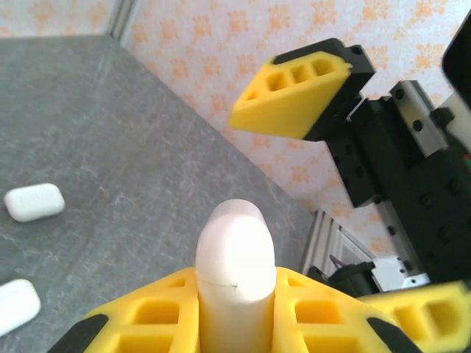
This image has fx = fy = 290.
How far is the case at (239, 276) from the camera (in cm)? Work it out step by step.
Real span ~ 2.0 cm
Edges: (196, 276), (276, 276)
Apparent span = 276 - 196 = 80 px
Depth = focal length * real span / apparent span = 290 * 2.0 / 80 = 7.2 cm
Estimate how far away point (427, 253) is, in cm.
13.4
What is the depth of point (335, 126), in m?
0.185
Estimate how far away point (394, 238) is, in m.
0.164
